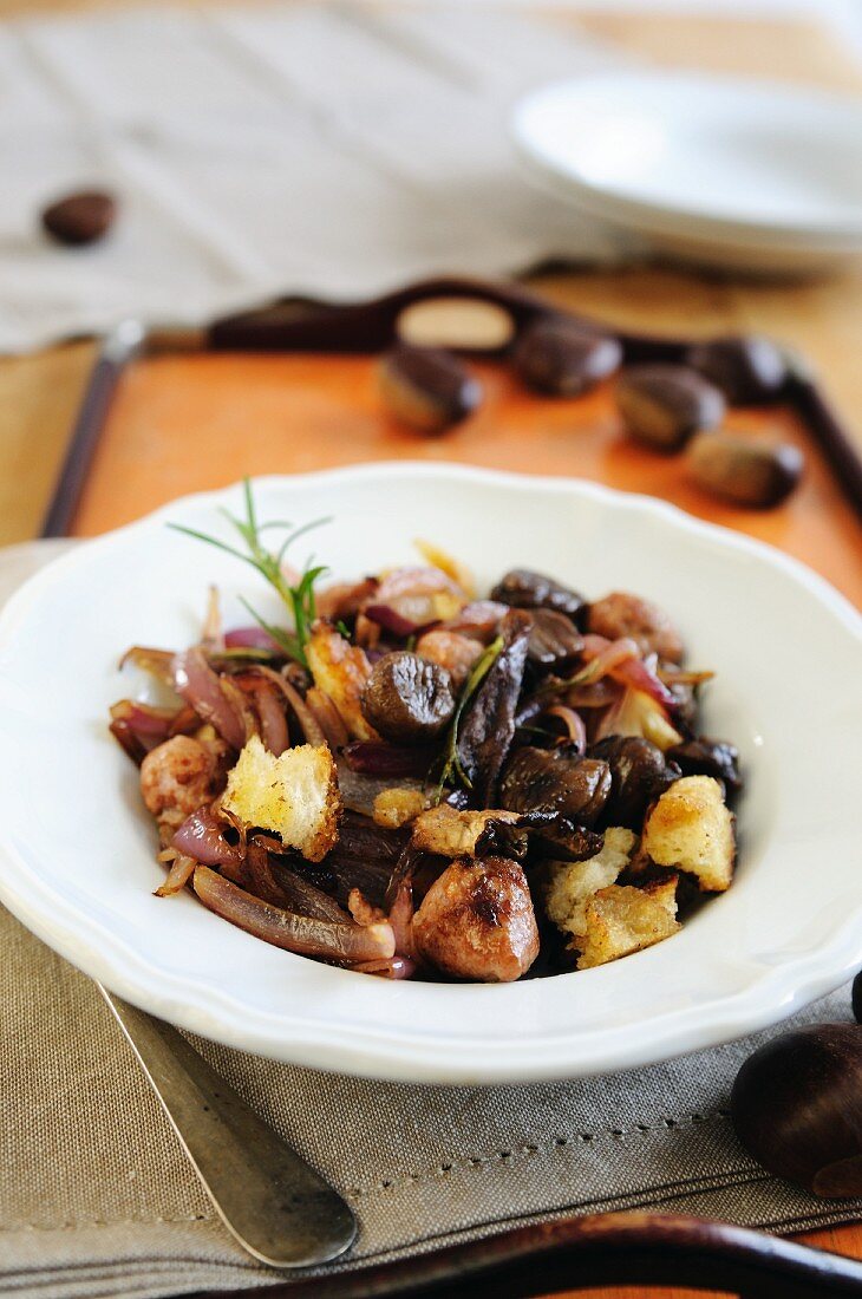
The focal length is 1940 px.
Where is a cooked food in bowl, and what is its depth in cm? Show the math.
Location: (438, 769)
Opposite edges: (110, 728), (729, 805)
Apparent size = √((729 - 110)² + (805 - 728)²) = 624 px
Real size ≈ 16.5 cm
Distance = focal length × real size / apparent size = 1940 × 16.5 / 624 = 51.3 cm
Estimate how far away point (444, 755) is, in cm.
51.8
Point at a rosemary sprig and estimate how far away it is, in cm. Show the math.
Location: (272, 572)
Opposite edges: (243, 481), (307, 666)
Apparent size = √((307 - 243)² + (666 - 481)²) = 196 px
Real size ≈ 5.7 cm
Distance = focal length × real size / apparent size = 1940 × 5.7 / 196 = 56.4 cm
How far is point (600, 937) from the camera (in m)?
0.48
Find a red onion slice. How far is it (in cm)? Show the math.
Location: (291, 924)
Opposite edges: (195, 890), (392, 955)
Apparent size = √((392 - 195)² + (955 - 890)²) = 207 px
Real size ≈ 5.1 cm
Distance = focal length × real size / apparent size = 1940 × 5.1 / 207 = 47.8 cm
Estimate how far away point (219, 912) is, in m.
0.48
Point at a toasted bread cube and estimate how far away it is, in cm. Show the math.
Location: (287, 795)
Opposite edges: (237, 761), (338, 831)
Apparent size = √((338 - 237)² + (831 - 761)²) = 123 px
Real size ≈ 3.1 cm
Distance = focal length × real size / apparent size = 1940 × 3.1 / 123 = 48.9 cm
